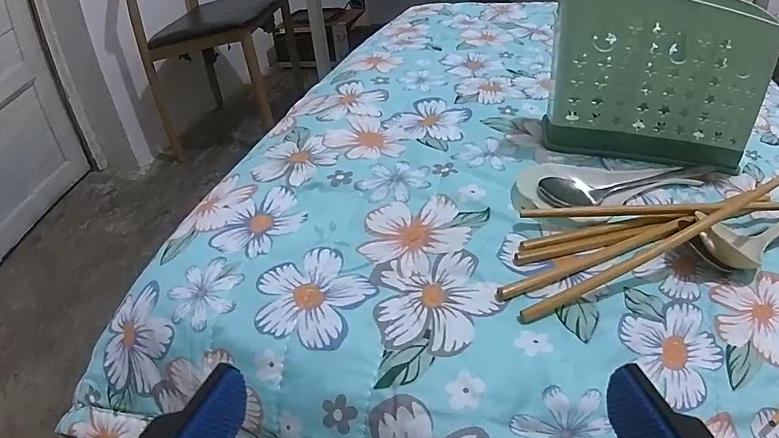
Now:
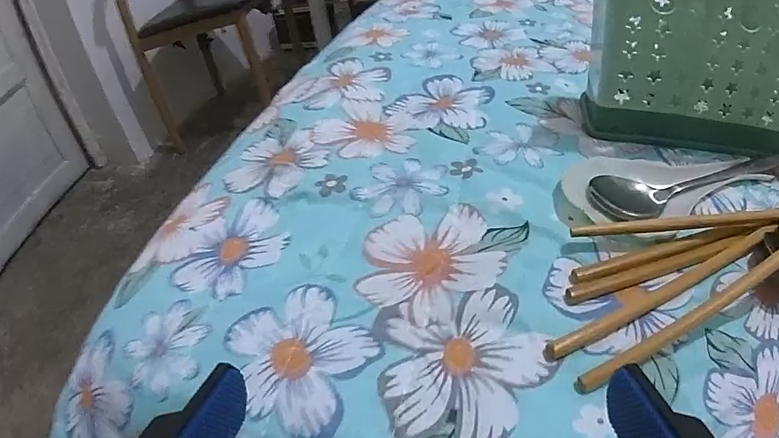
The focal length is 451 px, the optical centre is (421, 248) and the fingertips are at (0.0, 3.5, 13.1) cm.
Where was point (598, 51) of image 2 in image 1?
[553, 81]
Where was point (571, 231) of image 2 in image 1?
[521, 214]
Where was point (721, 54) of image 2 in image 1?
[654, 82]
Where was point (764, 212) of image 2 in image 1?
[686, 206]
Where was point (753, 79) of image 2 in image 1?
[682, 102]
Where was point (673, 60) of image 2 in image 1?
[613, 87]
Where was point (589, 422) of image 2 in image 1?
[527, 341]
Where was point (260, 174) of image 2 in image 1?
[282, 169]
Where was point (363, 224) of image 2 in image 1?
[364, 207]
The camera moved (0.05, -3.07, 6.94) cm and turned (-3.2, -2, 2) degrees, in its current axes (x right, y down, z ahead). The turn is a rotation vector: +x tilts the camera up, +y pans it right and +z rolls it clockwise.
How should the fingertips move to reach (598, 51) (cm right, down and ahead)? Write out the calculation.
Same point in image 1: (553, 81)
Lens distortion: too large to triangulate
Depth: about 24.2 cm
Right of the camera: about 10.9 cm
Down from the camera: about -12.1 cm
From the fingertips = (right, down, depth) - fingertips = (10.9, -12.1, 24.2) - (0.0, 3.5, 13.1) = (10.9, -15.6, 11.1) cm
Between the fingers? no
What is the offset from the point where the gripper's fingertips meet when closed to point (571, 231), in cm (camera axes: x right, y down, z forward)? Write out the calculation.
Same point in image 1: (521, 214)
Lens distortion: small
With the camera's turn undone = (521, 214) rotated by (3.2, 2, -2) degrees = (537, 184)
Shift in y = 184 - 231 = -47 px
Pixels from centre = 184 - 248 = -64 px
Depth = (focal length * move down - pixels from centre * move ahead) / shift = (451 * (-3.07) - (-64) * 6.94) / (-47) = (-1384.57 - (-444.16)) / (-47) = -940.41 / (-47) = 20.0 cm
Right of the camera: about 6.9 cm
Down from the camera: about -0.8 cm
From the fingertips = (right, down, depth) - fingertips = (6.9, -0.8, 20.0) - (0.0, 3.5, 13.1) = (6.9, -4.3, 6.9) cm
Between the fingers? no
